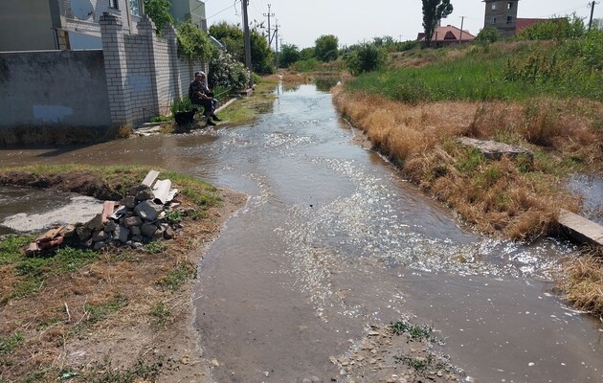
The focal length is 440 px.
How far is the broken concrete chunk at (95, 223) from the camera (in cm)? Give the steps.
Endpoints: (86, 227), (102, 214)
True size ≈ 23.1 cm
Size in pixels = √((102 - 86)² + (227 - 214)²) = 21 px
Depth = focal length × true size / size in pixels = 440 × 23.1 / 21 = 484.0 cm
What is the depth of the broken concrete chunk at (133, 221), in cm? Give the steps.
Endpoints: (123, 223), (141, 219)
True size ≈ 21.6 cm
Size in pixels = √((141 - 123)² + (223 - 219)²) = 18 px
Depth = focal length × true size / size in pixels = 440 × 21.6 / 18 = 528.0 cm
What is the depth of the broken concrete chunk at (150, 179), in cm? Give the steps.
Endpoints: (154, 169), (145, 186)
True size ≈ 26.9 cm
Size in pixels = √((154 - 145)² + (186 - 169)²) = 19 px
Depth = focal length × true size / size in pixels = 440 × 26.9 / 19 = 622.9 cm
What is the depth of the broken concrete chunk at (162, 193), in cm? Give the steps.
Endpoints: (162, 180), (162, 204)
True size ≈ 33.2 cm
Size in pixels = 204 - 180 = 24 px
Depth = focal length × true size / size in pixels = 440 × 33.2 / 24 = 608.7 cm
